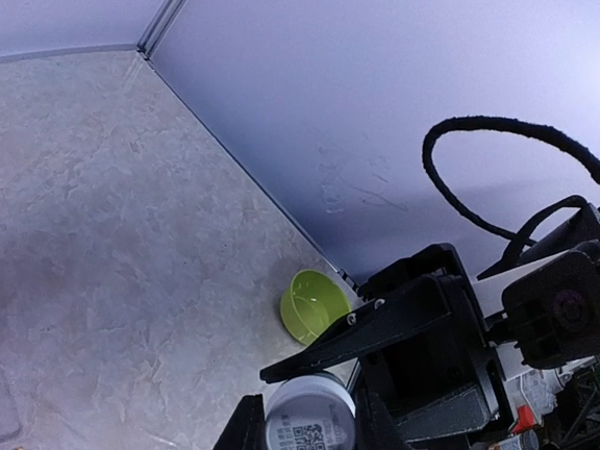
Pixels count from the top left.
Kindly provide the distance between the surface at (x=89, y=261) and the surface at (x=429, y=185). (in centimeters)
54 centimeters.
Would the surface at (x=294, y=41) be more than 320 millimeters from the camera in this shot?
Yes.
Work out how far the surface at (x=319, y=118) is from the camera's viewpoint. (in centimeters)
65 centimeters.
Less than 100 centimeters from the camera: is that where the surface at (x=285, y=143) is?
Yes.
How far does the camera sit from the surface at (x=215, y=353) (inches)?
16 inches.
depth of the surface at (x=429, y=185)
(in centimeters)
62 centimeters.
